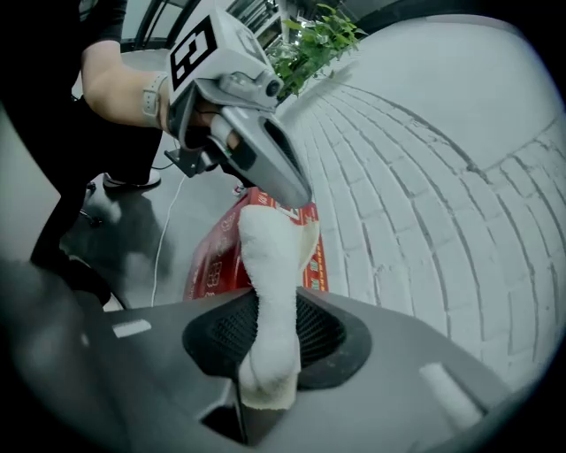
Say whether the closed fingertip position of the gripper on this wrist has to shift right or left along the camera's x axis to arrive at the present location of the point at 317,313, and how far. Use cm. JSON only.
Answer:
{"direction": "right", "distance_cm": 2.9}

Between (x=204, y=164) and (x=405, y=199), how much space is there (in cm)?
37.9

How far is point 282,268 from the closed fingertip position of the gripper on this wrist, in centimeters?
1.8

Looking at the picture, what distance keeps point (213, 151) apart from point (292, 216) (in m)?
0.186

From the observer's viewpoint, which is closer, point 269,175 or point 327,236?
point 269,175

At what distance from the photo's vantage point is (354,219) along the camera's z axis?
325mm

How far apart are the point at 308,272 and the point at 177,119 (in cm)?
26.3

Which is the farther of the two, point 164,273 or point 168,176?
point 168,176

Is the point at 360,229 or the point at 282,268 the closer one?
the point at 282,268

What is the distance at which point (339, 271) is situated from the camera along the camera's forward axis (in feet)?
0.986

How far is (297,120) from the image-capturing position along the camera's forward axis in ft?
3.214

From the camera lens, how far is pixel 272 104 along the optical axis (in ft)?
0.388

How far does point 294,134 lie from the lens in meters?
0.889

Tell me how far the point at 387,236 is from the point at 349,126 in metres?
0.508

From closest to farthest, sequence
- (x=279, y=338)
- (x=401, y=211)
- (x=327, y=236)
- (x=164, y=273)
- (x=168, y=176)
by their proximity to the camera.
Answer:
1. (x=279, y=338)
2. (x=401, y=211)
3. (x=327, y=236)
4. (x=164, y=273)
5. (x=168, y=176)

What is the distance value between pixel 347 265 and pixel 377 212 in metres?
0.148

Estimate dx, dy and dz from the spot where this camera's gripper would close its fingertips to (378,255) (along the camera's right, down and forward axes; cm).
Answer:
(21.5, 1.7, 13.9)

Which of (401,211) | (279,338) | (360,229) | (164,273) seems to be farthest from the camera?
(164,273)

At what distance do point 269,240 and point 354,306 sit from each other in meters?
0.074

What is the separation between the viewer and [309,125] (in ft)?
2.499

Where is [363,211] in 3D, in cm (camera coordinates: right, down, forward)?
(21.1, -3.0, 31.1)

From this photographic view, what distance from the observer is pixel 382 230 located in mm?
259

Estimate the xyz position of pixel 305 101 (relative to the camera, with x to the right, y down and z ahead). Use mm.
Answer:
(250, -1289, 1117)

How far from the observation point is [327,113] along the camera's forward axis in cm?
65.4

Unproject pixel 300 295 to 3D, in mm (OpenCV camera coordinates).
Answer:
(14, 56, 95)

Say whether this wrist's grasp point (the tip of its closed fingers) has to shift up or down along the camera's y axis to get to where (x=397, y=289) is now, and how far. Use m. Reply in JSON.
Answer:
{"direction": "down", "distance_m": 0.075}

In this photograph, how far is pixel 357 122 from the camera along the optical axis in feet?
1.438
